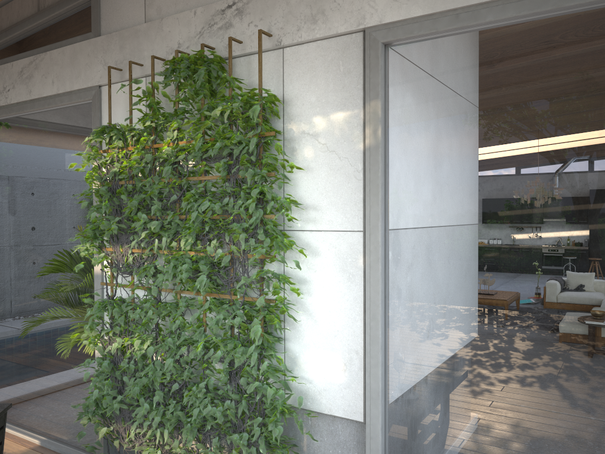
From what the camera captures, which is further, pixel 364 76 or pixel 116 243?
pixel 116 243

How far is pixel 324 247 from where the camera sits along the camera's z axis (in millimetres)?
2672

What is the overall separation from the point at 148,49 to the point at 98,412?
2329 mm

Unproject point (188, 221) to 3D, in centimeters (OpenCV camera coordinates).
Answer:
(-63, -3, 289)

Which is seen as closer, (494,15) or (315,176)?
(494,15)

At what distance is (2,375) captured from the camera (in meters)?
4.38

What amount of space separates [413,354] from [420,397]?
0.20 meters

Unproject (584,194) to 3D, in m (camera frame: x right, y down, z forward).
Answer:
(1.11, -0.13, 2.06)

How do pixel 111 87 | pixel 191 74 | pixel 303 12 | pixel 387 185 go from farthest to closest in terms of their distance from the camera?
pixel 111 87
pixel 191 74
pixel 303 12
pixel 387 185

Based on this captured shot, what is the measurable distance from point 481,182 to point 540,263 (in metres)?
0.41

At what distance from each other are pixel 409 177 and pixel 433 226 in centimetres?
26

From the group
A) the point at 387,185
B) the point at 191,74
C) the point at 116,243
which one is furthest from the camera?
the point at 116,243

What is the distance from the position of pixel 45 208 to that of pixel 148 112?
1.32m

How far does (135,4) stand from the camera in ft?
11.1

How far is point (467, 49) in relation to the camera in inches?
90.0

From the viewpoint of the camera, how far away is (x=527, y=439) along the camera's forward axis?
2190mm

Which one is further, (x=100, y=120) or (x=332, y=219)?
(x=100, y=120)

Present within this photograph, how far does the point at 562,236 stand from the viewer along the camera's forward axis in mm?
2104

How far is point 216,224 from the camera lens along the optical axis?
2972mm

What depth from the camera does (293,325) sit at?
9.12 feet

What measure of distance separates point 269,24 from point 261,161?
2.44ft

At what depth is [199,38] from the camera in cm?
305

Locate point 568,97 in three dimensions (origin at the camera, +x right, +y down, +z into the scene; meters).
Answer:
(1.06, -0.51, 2.08)
